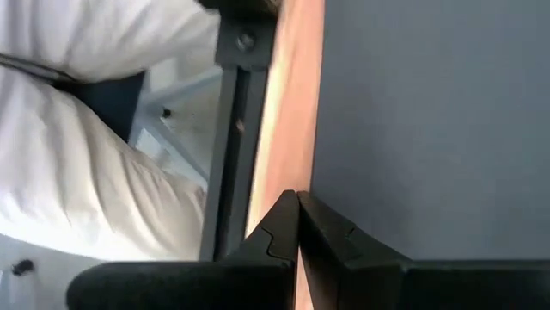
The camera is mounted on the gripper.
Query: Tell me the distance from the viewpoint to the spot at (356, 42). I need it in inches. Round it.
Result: 4
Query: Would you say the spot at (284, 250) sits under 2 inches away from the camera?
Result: no
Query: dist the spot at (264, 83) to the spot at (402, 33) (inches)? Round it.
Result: 2
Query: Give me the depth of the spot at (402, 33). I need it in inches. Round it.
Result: 4
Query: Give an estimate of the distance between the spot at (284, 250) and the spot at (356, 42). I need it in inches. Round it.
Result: 4
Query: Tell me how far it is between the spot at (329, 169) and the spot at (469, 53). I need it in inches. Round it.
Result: 3
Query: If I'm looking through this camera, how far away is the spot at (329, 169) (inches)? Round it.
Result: 5
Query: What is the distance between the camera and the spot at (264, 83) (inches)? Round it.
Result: 5
